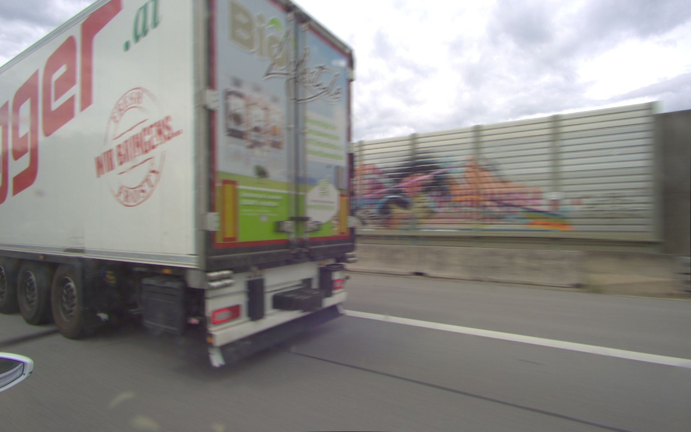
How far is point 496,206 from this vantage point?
10172 millimetres

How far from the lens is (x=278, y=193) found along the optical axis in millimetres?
2633

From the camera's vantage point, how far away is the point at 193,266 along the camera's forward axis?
10.5 ft

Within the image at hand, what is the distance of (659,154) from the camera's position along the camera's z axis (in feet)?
29.7

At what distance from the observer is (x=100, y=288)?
431 centimetres

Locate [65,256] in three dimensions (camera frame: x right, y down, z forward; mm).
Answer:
(-3592, 414, 4529)

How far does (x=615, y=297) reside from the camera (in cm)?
723

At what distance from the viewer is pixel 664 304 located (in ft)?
22.0

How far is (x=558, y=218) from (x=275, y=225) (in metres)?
9.06

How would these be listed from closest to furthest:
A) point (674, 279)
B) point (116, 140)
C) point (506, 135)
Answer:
1. point (116, 140)
2. point (674, 279)
3. point (506, 135)

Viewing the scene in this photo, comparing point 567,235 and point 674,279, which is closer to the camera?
point 674,279

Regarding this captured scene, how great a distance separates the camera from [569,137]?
927 cm

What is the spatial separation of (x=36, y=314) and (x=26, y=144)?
245 centimetres

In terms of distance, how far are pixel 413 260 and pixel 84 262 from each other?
302 inches

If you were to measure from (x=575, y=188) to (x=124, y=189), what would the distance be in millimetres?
9919

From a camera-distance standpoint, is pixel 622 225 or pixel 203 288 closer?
pixel 203 288

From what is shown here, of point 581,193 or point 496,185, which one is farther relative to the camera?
point 496,185

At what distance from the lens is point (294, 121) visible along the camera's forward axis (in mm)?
2900

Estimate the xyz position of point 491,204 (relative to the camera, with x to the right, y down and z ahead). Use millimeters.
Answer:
(4201, -513, 10220)

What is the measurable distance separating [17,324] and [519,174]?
1119 centimetres

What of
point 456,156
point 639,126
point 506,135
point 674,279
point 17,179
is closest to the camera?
point 17,179

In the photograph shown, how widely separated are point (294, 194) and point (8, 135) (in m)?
5.89

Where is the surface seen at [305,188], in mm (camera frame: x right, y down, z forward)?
(-323, -261, 2791)
